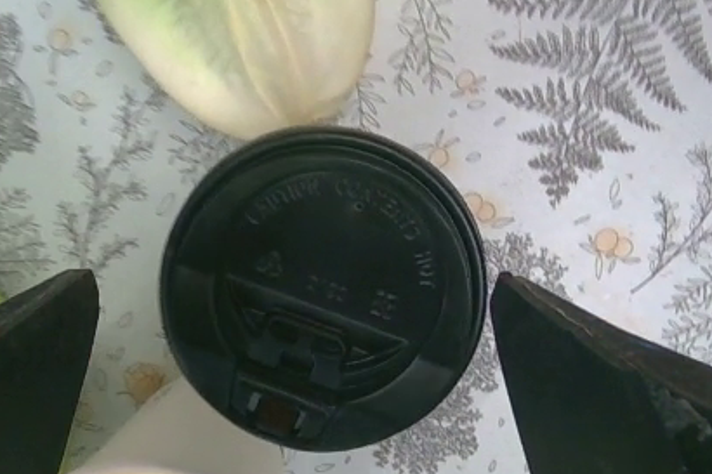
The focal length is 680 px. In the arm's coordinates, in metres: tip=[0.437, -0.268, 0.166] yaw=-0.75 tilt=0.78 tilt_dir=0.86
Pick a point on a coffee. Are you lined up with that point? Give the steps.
Coffee: at (325, 254)
Spot straight below the gripper: (299, 267)
Gap right in the picture ≈ 0.006 m
Gap up in the picture ≈ 0.003 m
Picture right, in the arm's axes = (cos(yaw), sin(yaw)) = (cos(-0.75), sin(-0.75)) = (0.732, -0.682)
Picture up, in the arm's axes = (-sin(yaw), cos(yaw)) = (0.682, 0.732)
Move = gap right × picture right + gap up × picture up = 0.006 × (0.732, -0.682) + 0.003 × (0.682, 0.732) = (0.006, -0.002) m
Goal = tip + move = (0.437, -0.268) + (0.006, -0.002) = (0.443, -0.270) m
Distance to move = √(0.006² + (-0.002)²) = 0.006 m
Lined up (within 0.02 m)? 0.006 < 0.02, so yes
